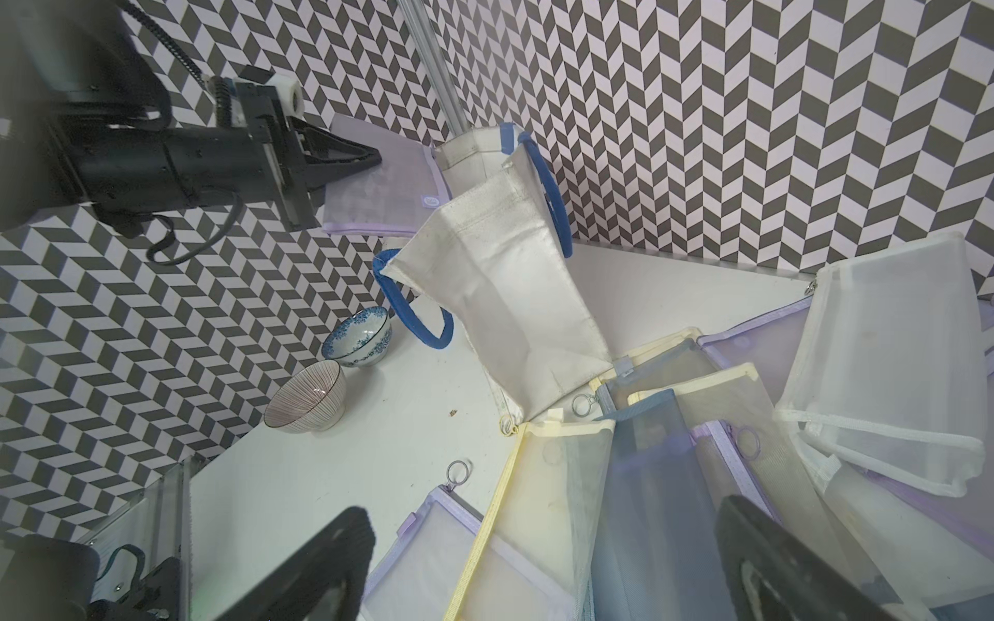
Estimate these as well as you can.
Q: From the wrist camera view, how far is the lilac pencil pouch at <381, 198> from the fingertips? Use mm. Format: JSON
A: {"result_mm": 329}
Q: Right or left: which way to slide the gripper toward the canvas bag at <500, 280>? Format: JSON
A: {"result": "left"}
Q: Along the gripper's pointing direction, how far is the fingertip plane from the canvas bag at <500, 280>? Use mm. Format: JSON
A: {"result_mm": 251}
